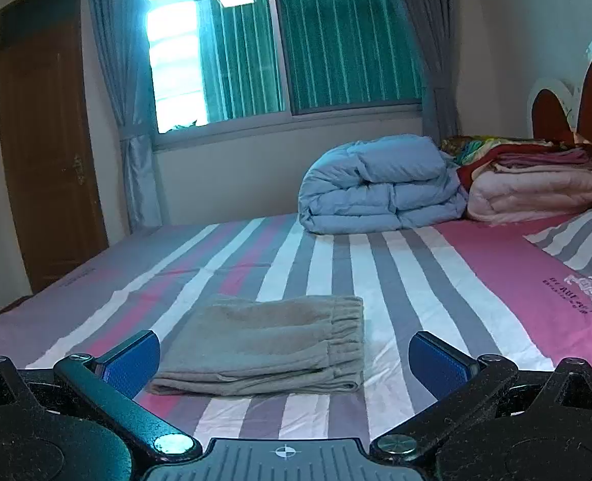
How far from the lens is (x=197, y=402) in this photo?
1.505 ft

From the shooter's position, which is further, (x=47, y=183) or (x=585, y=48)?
(x=47, y=183)

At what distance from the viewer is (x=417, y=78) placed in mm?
1940

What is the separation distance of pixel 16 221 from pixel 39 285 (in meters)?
0.475

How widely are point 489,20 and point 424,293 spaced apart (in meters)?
1.813

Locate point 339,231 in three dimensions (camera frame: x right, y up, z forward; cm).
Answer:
(13.8, 3.0, 121.3)

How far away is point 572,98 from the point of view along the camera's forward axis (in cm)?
112.8

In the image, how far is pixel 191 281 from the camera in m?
0.961

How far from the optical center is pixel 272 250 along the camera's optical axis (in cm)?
112.4

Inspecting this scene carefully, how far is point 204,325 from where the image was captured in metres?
0.585

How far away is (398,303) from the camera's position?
700mm

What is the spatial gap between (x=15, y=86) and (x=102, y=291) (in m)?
1.917

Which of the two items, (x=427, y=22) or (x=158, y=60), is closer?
(x=427, y=22)

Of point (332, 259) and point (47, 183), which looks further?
point (47, 183)

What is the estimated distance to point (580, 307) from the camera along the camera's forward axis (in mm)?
547

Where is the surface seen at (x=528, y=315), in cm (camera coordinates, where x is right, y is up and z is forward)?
(40.7, -13.0, 56.6)

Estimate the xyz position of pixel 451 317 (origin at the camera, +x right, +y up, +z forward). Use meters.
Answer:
(0.272, -0.134, 0.615)

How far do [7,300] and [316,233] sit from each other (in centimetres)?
223.1

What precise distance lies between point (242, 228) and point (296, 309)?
3.021ft

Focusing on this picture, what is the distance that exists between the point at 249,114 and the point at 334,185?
1040 millimetres

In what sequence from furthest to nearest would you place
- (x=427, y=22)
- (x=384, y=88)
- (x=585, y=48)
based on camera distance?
(x=384, y=88) → (x=427, y=22) → (x=585, y=48)

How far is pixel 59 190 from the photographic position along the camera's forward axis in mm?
1994

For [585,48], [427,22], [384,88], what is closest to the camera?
[585,48]
